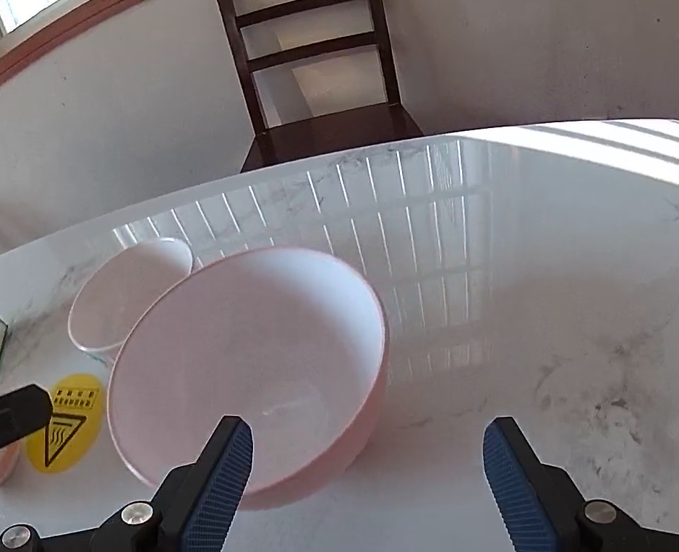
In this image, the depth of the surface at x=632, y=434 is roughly 8.0 in.
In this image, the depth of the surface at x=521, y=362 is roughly 10.2 in.
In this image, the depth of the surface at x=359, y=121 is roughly 37.0 in.
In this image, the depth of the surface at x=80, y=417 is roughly 12.2 in.
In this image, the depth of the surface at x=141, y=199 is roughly 45.3 in.
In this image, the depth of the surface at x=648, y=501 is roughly 6.8 in.
